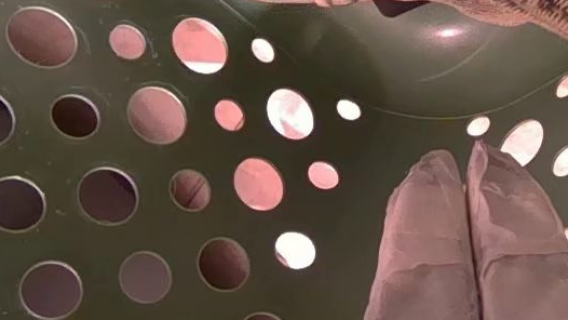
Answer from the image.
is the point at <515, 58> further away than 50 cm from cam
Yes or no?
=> No.
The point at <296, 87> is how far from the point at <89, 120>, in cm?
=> ~7.5 cm
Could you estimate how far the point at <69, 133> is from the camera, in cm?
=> Depth: 20.5 cm.
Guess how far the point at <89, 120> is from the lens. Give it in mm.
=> Its depth is about 209 mm.
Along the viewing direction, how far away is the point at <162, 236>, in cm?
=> Somewhere near 20.9 cm.
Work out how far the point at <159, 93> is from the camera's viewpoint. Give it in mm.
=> Maybe 224 mm.
